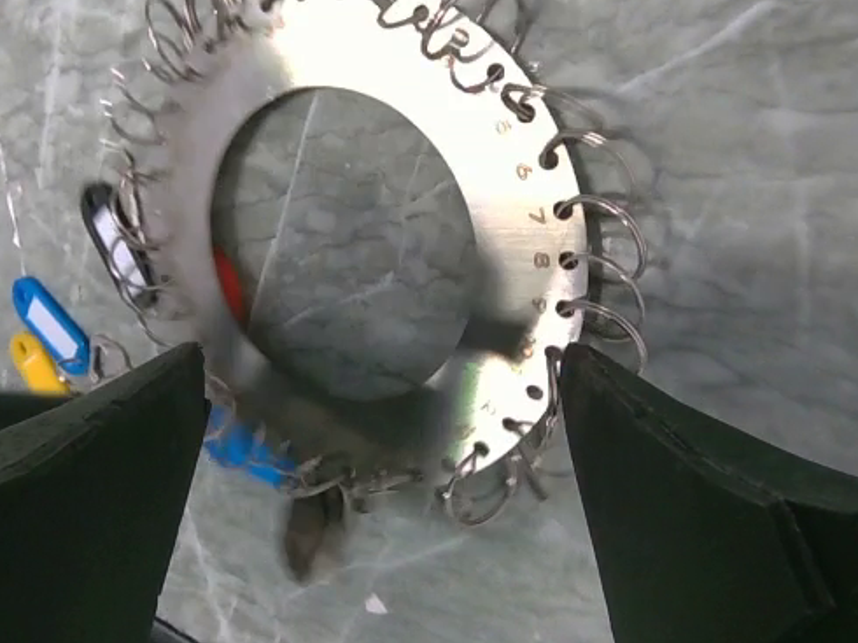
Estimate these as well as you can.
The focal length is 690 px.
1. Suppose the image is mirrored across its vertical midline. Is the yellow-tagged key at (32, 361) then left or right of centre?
Right.
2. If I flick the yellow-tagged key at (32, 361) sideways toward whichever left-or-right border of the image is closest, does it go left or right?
Left.
